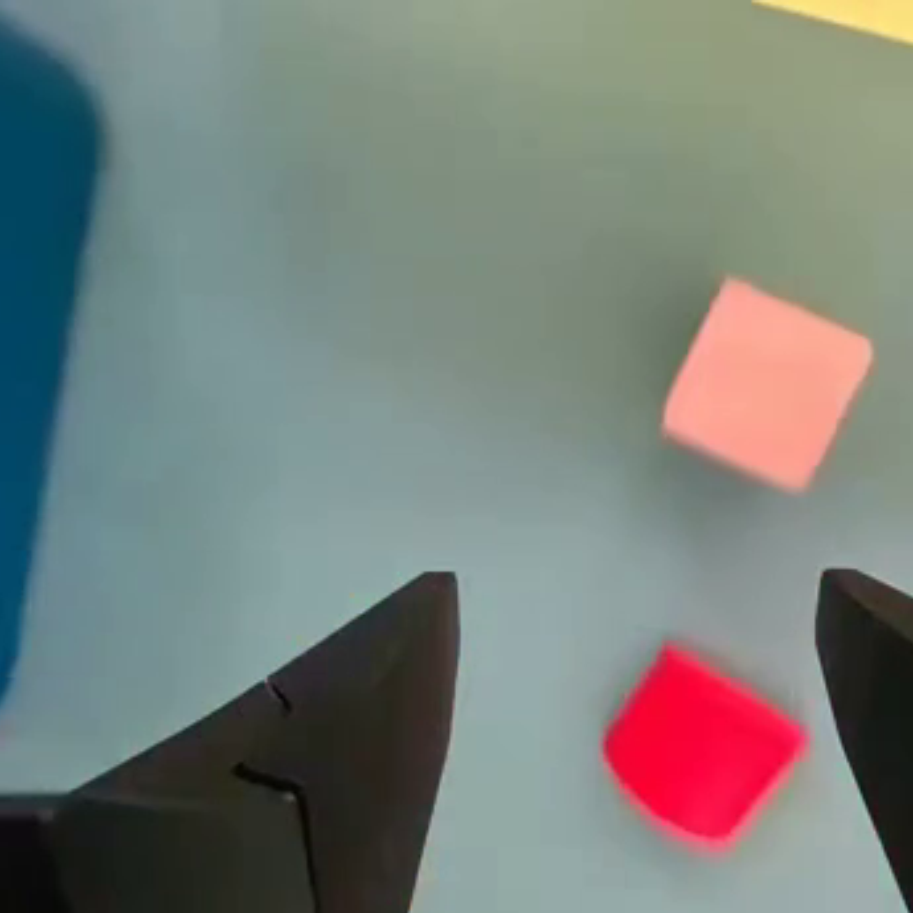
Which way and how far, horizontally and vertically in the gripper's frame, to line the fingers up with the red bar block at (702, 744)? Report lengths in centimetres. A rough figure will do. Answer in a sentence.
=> To center the red bar block at (702, 744) on the tool axis, the gripper moves 2 centimetres to the right and 7 centimetres down.
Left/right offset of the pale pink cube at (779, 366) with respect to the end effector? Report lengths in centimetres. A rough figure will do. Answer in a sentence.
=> The left/right displacement of the pale pink cube at (779, 366) relative to the tool tip is 3 centimetres to the right.
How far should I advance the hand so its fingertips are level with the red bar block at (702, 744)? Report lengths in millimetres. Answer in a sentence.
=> Projected onto the approach axis, the distance from the fingertips to the red bar block at (702, 744) comes to 65 millimetres.
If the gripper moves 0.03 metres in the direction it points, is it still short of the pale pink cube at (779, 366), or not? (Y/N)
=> Y
